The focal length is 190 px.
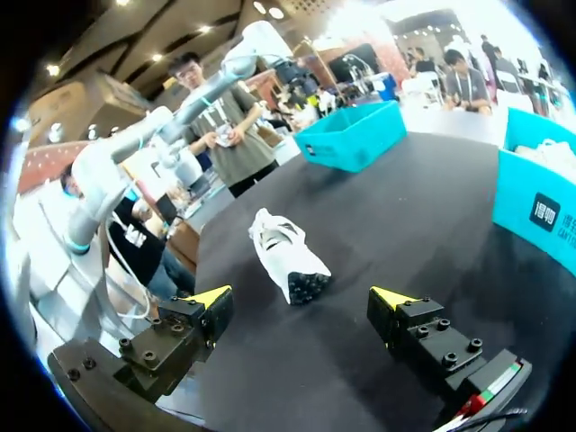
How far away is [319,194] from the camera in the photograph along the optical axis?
1.895 ft

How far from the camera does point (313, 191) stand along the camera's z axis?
24.06 inches

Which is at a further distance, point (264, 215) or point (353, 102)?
point (353, 102)

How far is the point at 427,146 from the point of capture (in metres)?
0.467

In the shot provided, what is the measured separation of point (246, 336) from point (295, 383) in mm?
148

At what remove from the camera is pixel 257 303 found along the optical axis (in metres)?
0.366

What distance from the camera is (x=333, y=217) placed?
0.462m

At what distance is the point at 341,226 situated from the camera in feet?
1.385

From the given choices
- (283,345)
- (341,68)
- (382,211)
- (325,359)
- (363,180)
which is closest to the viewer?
(325,359)

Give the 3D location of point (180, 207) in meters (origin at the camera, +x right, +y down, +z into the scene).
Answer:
(-1.201, -0.140, 1.612)

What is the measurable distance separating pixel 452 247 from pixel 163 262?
144.4 cm

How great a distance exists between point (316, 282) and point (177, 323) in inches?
10.18

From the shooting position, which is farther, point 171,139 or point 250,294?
point 171,139

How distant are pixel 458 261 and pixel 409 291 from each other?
0.317 feet

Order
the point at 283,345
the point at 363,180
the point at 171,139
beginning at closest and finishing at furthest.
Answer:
1. the point at 283,345
2. the point at 363,180
3. the point at 171,139

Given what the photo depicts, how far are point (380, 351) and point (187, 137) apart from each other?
136.1 cm

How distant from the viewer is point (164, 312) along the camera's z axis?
0.209ft

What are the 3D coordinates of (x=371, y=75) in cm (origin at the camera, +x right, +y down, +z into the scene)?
(211.8, -441.5, 416.0)

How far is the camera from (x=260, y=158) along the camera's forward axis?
3.641 ft

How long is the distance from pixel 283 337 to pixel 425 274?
254 millimetres

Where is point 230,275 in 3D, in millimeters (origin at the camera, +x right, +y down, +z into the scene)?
(-196, 152, 489)

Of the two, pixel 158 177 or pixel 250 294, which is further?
pixel 158 177

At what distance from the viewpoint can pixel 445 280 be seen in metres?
0.211
